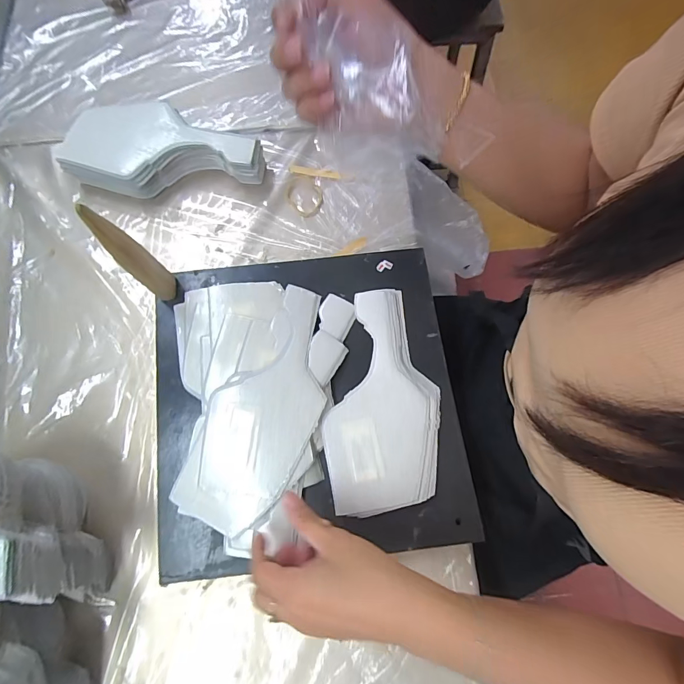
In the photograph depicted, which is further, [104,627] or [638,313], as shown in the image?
[104,627]

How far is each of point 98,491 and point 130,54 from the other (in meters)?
0.562

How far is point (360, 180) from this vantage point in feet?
1.555

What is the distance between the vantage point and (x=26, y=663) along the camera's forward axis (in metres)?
0.274

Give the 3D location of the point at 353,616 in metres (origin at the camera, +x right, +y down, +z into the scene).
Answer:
(0.008, 0.182, 0.253)

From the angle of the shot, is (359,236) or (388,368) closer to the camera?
(388,368)

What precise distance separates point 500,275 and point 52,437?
0.604m

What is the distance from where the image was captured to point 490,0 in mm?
803

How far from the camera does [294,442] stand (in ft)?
1.154

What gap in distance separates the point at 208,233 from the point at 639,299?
41.9 cm

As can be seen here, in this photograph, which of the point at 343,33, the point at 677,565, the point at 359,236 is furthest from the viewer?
the point at 359,236

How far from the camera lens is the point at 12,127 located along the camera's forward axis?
0.479 m

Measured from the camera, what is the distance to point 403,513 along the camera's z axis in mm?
359

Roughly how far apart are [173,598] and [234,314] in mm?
273

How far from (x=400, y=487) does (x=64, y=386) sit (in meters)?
0.360

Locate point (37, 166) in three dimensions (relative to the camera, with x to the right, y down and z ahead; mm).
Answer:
(-371, -214, 466)

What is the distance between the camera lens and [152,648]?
349mm

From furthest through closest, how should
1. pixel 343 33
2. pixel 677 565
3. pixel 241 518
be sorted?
pixel 241 518 → pixel 343 33 → pixel 677 565

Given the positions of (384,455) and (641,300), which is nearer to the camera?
(641,300)

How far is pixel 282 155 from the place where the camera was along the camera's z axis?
485 mm

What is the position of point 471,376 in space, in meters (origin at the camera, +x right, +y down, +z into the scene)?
(0.151, 0.040, 0.447)

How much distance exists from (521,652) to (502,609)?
0.084ft

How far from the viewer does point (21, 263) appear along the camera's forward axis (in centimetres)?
43.8
